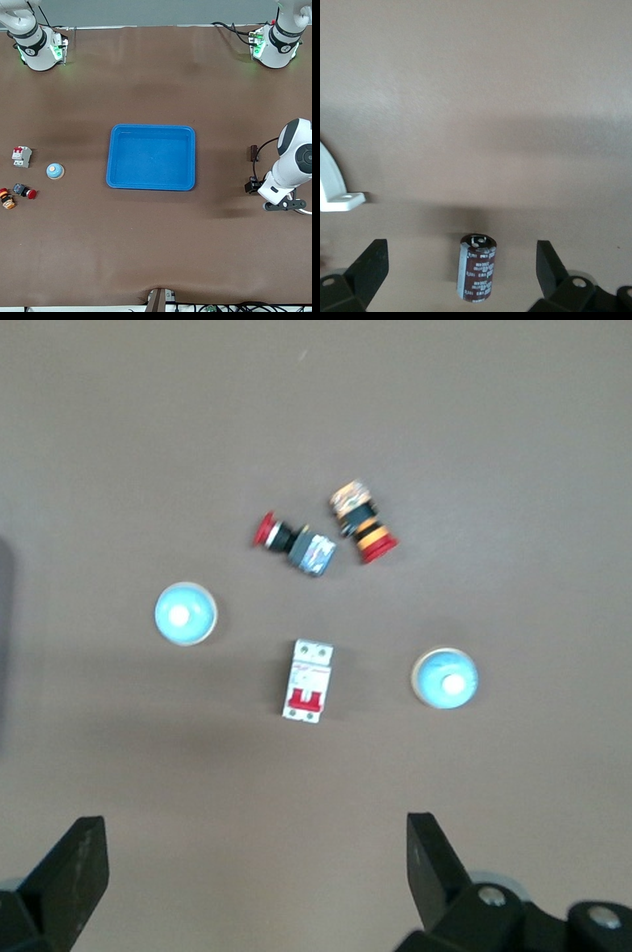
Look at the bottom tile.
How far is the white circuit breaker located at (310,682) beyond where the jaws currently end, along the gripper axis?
about 31.6 centimeters

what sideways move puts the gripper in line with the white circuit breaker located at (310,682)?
3.3 centimeters to the right

